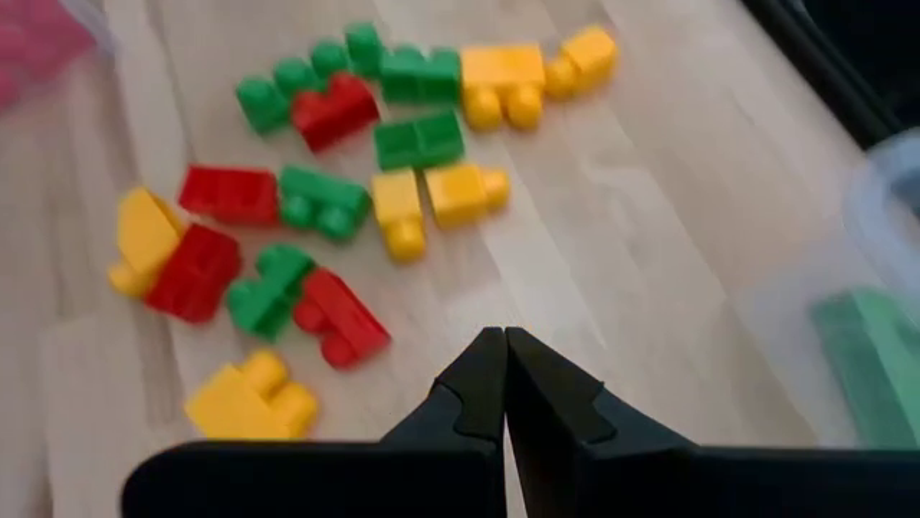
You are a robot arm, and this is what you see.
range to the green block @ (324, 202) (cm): 33.0
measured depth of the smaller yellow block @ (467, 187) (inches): 12.9
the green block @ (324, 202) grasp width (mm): 41
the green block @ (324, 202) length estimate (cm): 6.5
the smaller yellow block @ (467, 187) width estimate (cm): 4.0
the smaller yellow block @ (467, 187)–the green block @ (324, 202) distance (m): 0.103
